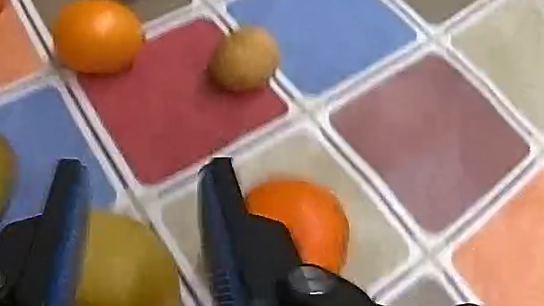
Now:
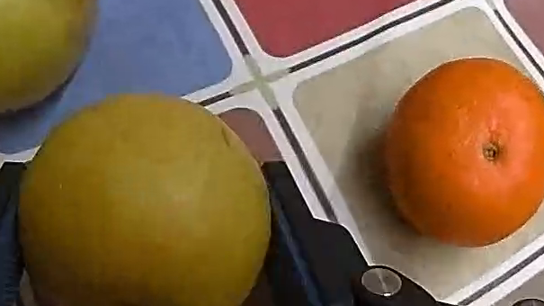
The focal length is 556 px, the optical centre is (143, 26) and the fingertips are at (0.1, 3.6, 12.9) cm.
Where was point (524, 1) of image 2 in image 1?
[347, 116]
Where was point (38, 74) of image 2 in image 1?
out of view
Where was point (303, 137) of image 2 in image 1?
[170, 242]
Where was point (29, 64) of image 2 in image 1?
out of view
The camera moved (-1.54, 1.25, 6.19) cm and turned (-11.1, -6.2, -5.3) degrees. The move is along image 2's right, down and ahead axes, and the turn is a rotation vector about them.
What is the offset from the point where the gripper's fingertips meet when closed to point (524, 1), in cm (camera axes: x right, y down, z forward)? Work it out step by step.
Same point in image 1: (347, 116)
Lens distortion: too large to triangulate
Depth ~ 14.2 cm
Right of the camera ~ 11.8 cm
Down from the camera ~ -0.8 cm
From the fingertips = (right, down, depth) - fingertips = (11.8, -0.8, 14.2) - (0.1, 3.6, 12.9) = (11.7, -4.4, 1.3) cm
Is that point where the fingertips would close? no
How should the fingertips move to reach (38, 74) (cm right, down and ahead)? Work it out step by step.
Same point in image 1: out of view, so can't triangulate
Depth ~ 12.4 cm
Right of the camera = (x - centre x) * depth / focal length = (38 - 143) * 12.4 / 556 = -2.3 cm
Down from the camera = (y - centre y) * depth / focal length = (74 - 26) * 12.4 / 556 = 1.1 cm
From the fingertips = (right, down, depth) - fingertips = (-2.3, 1.1, 12.4) - (0.1, 3.6, 12.9) = (-2.4, -2.5, -0.5) cm
Is that point where the fingertips would close? no
